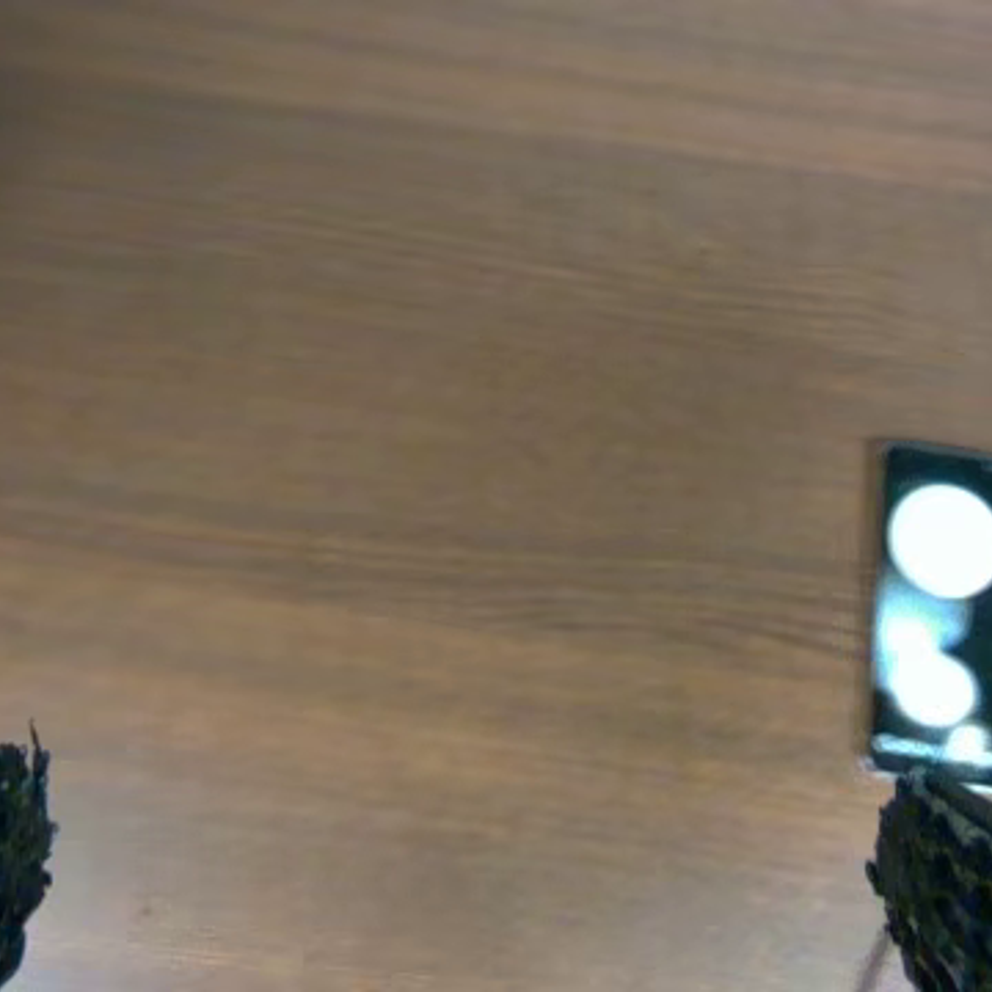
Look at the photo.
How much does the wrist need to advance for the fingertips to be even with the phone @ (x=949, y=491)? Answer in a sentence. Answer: The phone is 13.4 inches ahead.
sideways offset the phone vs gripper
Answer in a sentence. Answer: It comes to 9.4 inches right.
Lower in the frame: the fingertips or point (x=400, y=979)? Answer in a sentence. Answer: Point (x=400, y=979) is lower in the frame.
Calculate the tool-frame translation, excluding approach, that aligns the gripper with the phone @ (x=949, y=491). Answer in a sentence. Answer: It's 9.4 inches right and 4.9 inches down in the gripper's frame.
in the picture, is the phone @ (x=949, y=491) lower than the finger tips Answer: No.
